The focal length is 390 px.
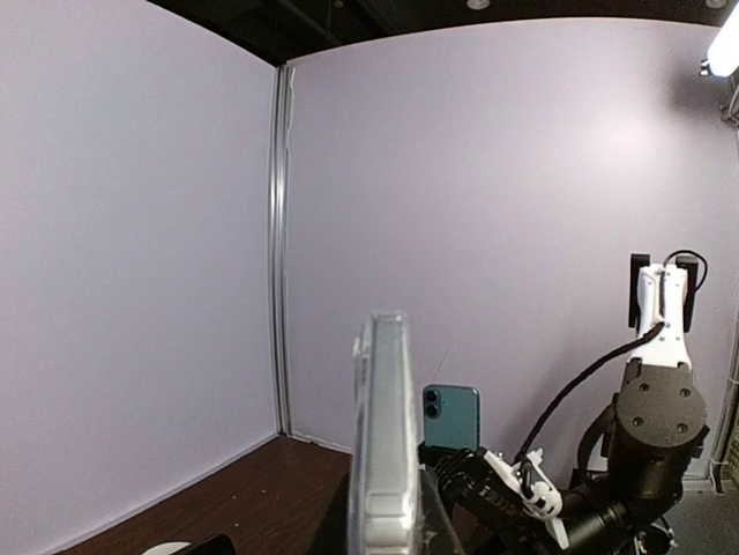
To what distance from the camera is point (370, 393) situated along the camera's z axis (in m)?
0.074

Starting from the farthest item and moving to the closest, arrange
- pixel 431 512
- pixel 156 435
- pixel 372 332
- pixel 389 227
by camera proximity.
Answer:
pixel 389 227
pixel 156 435
pixel 372 332
pixel 431 512

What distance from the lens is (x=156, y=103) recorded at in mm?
604

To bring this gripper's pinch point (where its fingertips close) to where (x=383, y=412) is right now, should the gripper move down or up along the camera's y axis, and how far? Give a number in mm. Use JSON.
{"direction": "up", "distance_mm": 30}

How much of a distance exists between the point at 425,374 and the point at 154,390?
1.788ft

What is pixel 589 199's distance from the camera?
640 millimetres

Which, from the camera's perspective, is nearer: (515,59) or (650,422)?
(650,422)

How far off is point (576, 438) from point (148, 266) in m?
0.878

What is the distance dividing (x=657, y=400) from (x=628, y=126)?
2.066 ft

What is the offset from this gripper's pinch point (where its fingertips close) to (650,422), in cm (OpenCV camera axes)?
(15.2, 2.2, 8.2)

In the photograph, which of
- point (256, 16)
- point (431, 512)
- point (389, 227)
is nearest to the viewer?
point (431, 512)

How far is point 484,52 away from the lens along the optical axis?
697mm

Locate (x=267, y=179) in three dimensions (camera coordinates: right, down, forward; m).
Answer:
(-0.280, -0.272, 0.915)

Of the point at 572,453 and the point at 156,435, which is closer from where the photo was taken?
the point at 156,435

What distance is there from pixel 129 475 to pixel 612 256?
0.966 meters

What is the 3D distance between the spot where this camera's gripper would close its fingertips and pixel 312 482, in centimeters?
69.7

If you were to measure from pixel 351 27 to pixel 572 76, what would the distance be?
235.2 cm

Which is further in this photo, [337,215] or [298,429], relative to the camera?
[298,429]

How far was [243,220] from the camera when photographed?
0.845 metres

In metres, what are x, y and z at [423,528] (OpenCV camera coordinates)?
(0.008, 0.046, 0.065)

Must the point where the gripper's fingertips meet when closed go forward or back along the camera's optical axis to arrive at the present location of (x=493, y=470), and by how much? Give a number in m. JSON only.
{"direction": "forward", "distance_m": 0.092}

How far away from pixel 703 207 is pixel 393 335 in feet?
2.506

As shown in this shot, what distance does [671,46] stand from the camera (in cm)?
52.0

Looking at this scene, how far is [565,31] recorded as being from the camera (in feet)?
2.025

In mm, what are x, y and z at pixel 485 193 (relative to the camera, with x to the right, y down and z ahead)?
(206, -187, 726)

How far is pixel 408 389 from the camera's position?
76 millimetres

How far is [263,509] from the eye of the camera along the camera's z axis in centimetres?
59.5
